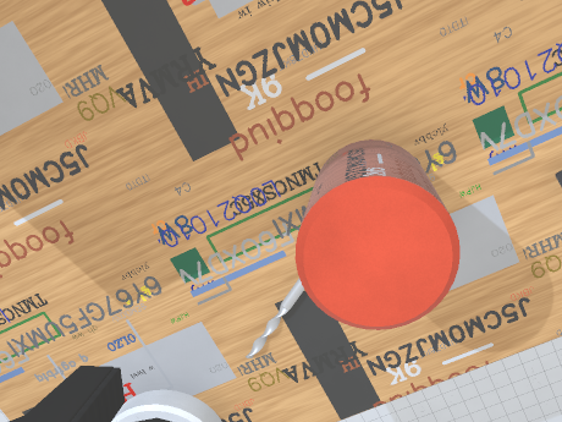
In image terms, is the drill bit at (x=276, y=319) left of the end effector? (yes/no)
yes
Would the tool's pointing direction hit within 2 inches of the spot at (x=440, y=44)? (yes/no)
no
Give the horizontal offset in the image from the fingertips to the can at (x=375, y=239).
right by 0.4 inches
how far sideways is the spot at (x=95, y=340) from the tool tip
left by 7.3 inches
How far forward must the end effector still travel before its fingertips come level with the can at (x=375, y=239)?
4.4 inches
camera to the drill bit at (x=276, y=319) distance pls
13.9 inches
